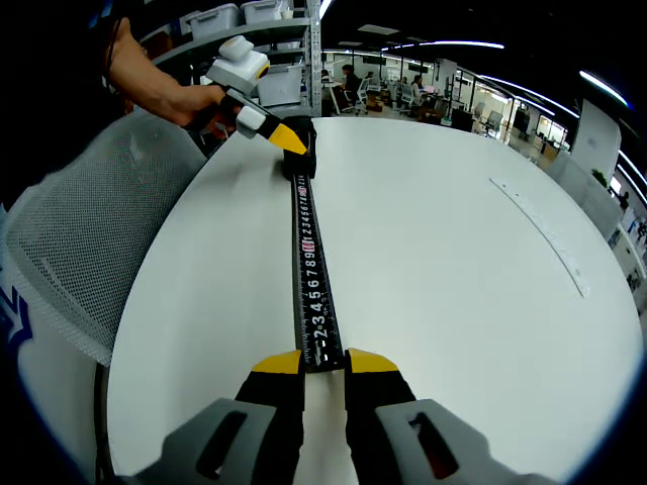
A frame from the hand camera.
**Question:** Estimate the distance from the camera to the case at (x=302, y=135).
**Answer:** 26.0 centimeters.

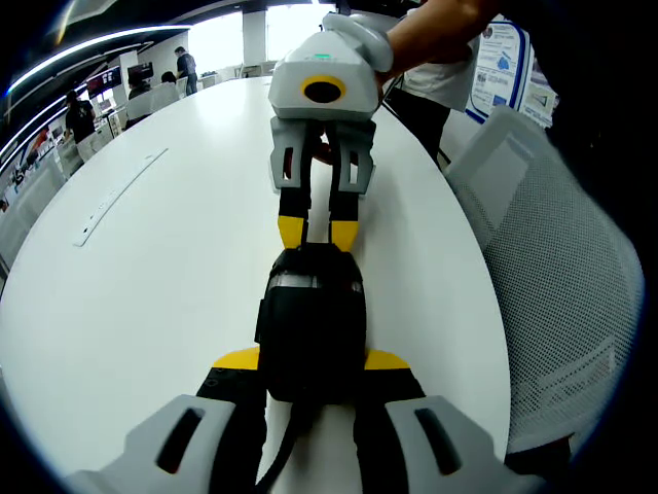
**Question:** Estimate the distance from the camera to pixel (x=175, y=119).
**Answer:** 53.0 centimeters.

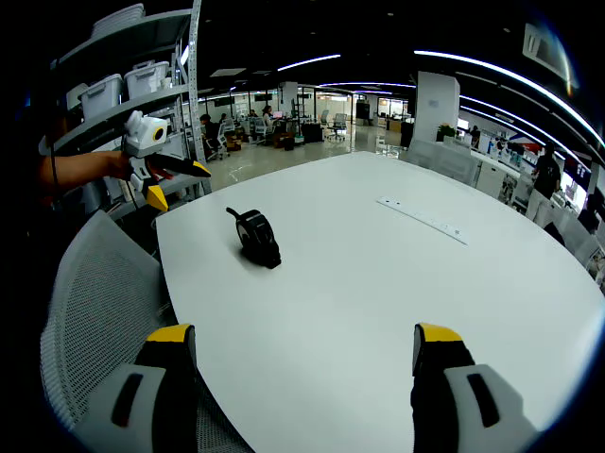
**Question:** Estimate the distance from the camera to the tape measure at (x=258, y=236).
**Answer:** 34.2 centimeters.

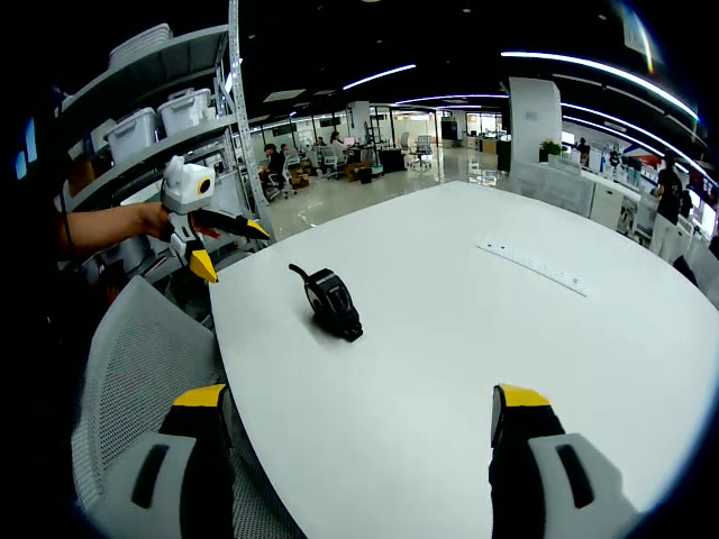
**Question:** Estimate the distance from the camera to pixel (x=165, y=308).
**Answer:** 29.0 centimeters.

